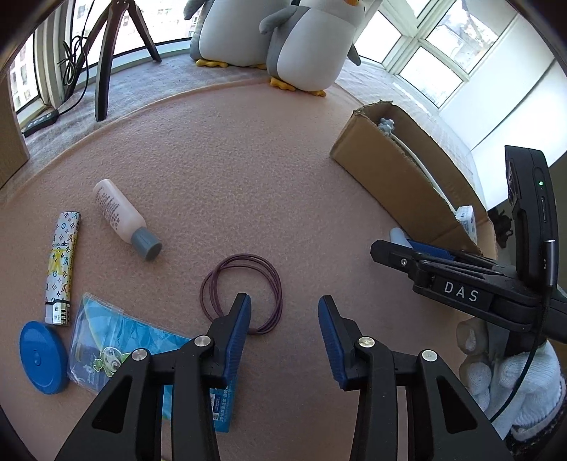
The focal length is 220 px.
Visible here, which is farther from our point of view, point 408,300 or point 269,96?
point 269,96

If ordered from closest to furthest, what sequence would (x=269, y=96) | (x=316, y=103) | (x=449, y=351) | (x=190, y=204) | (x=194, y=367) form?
(x=194, y=367) → (x=190, y=204) → (x=449, y=351) → (x=269, y=96) → (x=316, y=103)

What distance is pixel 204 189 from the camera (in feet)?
0.520

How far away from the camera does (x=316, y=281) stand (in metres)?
0.157

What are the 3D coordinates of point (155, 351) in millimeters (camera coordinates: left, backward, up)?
(73, -96, -62)

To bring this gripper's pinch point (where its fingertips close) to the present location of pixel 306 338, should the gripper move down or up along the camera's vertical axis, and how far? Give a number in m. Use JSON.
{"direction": "down", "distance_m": 0.030}

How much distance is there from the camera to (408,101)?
2.141 ft

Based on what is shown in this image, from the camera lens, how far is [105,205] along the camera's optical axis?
0.108 metres

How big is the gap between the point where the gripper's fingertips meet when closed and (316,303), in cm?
3.2

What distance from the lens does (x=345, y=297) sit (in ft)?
0.524

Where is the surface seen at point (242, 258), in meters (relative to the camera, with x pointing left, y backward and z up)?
(0.028, -0.146, -0.011)

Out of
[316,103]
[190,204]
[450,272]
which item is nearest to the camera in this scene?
[450,272]

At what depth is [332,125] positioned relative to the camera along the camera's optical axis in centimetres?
26.9

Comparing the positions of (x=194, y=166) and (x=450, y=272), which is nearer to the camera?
(x=450, y=272)

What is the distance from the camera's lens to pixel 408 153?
281mm

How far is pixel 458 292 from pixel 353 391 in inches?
4.06

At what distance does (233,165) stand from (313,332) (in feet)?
0.489

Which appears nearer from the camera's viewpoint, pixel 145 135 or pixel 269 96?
pixel 145 135

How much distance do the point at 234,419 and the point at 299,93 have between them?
1.307 feet

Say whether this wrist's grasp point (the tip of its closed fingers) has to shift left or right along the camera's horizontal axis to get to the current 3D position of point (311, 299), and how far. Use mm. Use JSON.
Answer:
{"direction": "right", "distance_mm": 19}

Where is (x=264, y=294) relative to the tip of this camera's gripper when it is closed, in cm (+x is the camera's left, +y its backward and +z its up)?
(1.3, -1.0, 0.0)

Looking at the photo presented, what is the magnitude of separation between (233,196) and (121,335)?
0.128 metres

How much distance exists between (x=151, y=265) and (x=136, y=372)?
82 mm

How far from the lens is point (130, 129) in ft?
0.519

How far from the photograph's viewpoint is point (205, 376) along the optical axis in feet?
0.205

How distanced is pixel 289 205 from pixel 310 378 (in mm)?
133

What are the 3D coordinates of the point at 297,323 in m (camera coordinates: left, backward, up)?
(-0.009, -0.139, -0.054)
